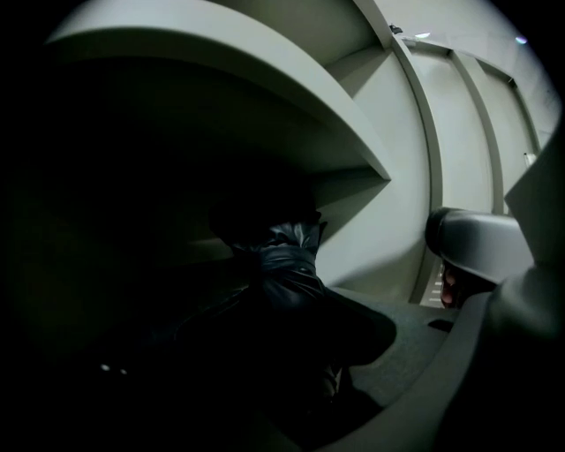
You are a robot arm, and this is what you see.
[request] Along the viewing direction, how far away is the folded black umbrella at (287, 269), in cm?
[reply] Close to 10.2 cm.
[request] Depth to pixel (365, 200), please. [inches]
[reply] About 6.2 in.
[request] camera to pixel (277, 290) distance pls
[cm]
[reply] Estimated at 9.4 cm.
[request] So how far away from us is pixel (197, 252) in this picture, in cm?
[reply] About 32.0 cm.
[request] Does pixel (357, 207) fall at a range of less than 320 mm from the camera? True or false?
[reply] true
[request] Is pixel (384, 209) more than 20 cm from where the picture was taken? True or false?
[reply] false
